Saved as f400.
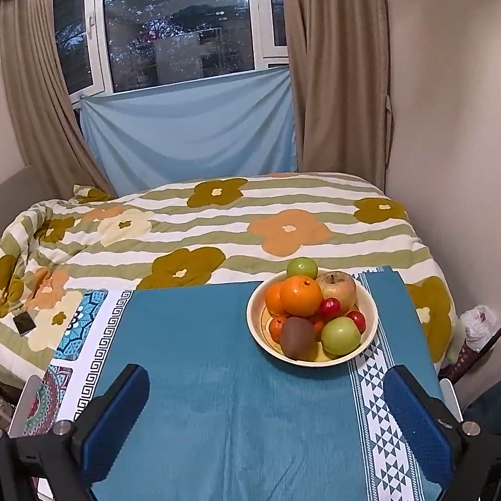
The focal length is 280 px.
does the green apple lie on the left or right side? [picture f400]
right

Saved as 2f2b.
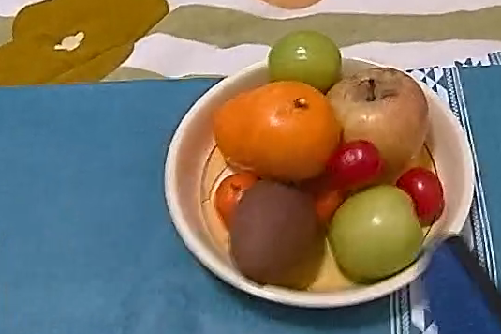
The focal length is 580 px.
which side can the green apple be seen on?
right

